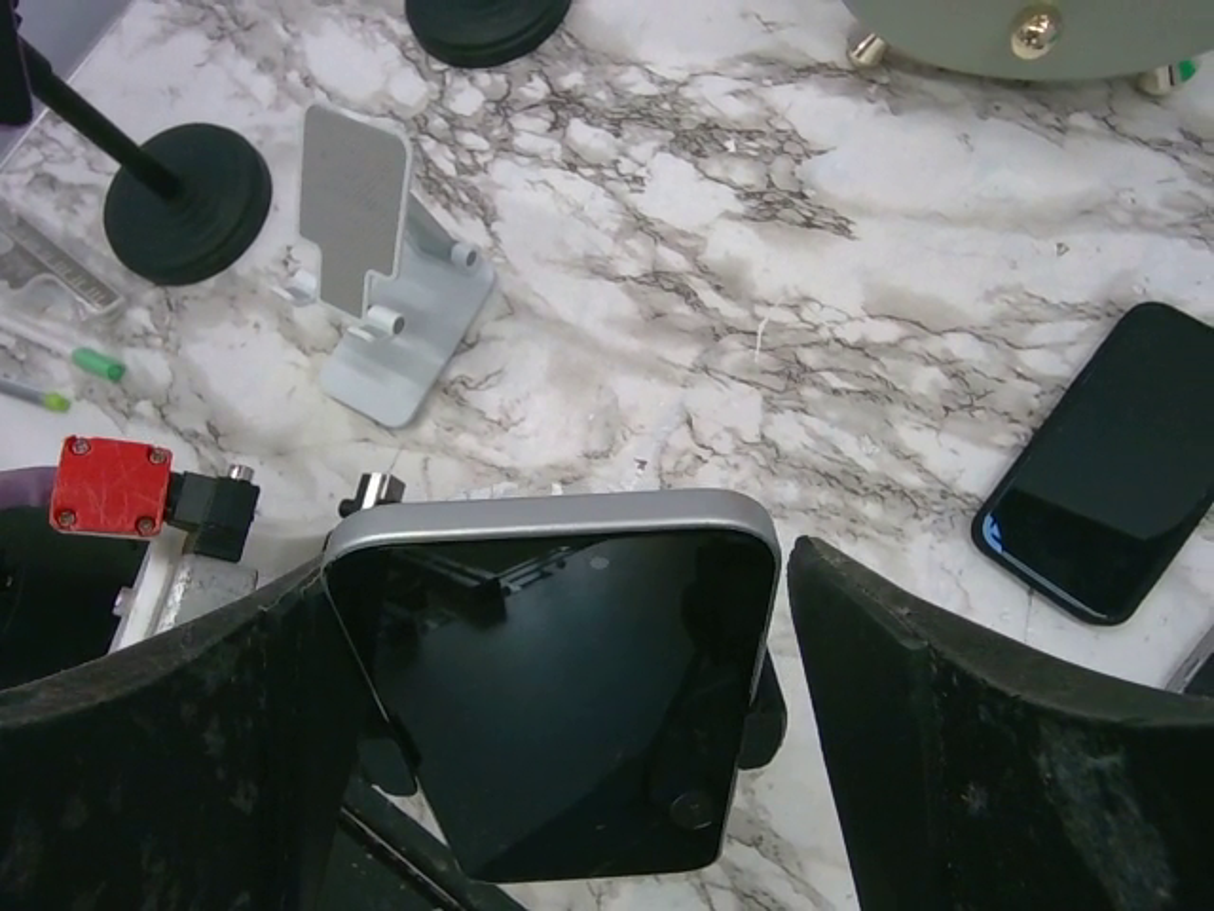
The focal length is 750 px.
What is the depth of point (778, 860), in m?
0.333
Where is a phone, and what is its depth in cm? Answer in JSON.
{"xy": [1097, 503], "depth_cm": 33.8}
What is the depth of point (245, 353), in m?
0.449
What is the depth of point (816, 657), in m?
0.129
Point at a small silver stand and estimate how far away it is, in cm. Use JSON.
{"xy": [382, 236], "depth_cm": 34.2}
